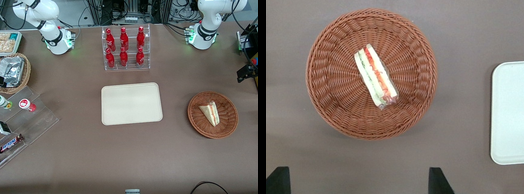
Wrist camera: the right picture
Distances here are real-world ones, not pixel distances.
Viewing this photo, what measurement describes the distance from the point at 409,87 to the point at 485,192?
0.362 m

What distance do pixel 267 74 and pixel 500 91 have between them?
22.77 inches

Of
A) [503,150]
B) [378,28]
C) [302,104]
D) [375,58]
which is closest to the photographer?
[375,58]

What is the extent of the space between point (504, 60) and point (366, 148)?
0.407 metres

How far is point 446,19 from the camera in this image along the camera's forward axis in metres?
0.560

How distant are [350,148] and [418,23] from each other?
1.176 feet

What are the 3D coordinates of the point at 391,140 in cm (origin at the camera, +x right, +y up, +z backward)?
(-1.0, -11.3, -61.4)

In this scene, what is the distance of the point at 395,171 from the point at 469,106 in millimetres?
259

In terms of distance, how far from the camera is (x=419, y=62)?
552 millimetres

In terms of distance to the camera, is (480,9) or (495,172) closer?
(480,9)

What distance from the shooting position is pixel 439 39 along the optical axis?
0.569m

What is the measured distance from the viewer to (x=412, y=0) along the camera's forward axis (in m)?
0.547

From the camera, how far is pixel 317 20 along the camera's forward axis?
1.783 ft

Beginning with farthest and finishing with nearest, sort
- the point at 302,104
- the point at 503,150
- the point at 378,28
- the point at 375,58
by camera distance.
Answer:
the point at 503,150
the point at 302,104
the point at 378,28
the point at 375,58

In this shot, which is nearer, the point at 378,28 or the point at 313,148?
the point at 378,28

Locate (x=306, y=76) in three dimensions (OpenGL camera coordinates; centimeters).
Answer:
(-19.8, 4.5, -51.6)

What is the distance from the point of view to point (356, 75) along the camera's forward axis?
560mm

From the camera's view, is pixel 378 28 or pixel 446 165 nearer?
pixel 378 28

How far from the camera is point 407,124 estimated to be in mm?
550

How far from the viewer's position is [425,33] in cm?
56.4

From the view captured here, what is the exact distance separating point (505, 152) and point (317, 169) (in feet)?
1.636

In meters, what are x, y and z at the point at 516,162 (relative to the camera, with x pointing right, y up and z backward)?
(0.316, -0.171, -0.637)

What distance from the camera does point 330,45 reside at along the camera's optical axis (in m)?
0.533
